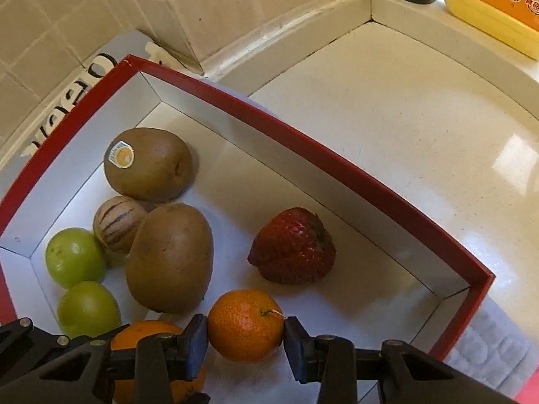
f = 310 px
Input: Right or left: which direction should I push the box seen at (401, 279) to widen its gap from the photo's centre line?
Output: Right
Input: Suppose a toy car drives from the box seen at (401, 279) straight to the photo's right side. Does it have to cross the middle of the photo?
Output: No
